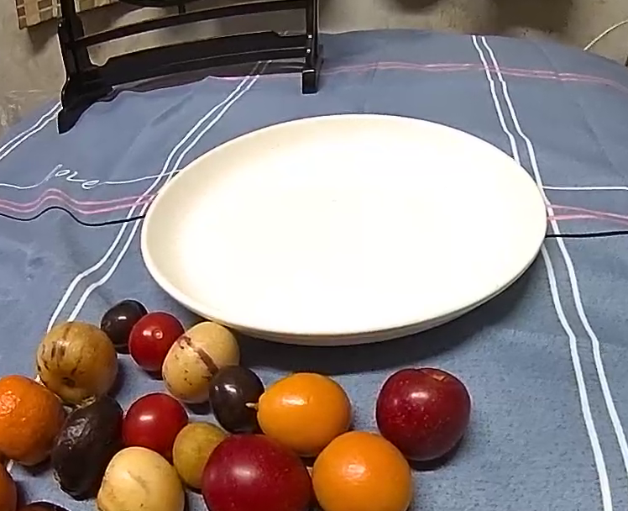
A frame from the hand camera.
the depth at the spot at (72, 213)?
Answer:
about 42.0 cm
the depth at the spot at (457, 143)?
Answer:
about 38.7 cm
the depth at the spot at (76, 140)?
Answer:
about 58.3 cm
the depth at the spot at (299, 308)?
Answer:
about 28.7 cm
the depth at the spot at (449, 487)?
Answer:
about 19.2 cm
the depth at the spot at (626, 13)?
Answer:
about 102.3 cm
